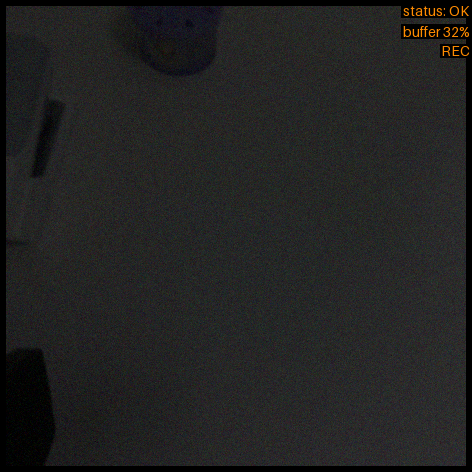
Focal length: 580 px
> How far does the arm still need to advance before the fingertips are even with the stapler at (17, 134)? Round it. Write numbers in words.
Twenty-six centimetres
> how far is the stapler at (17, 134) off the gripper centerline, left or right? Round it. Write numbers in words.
Sixteen centimetres to the left
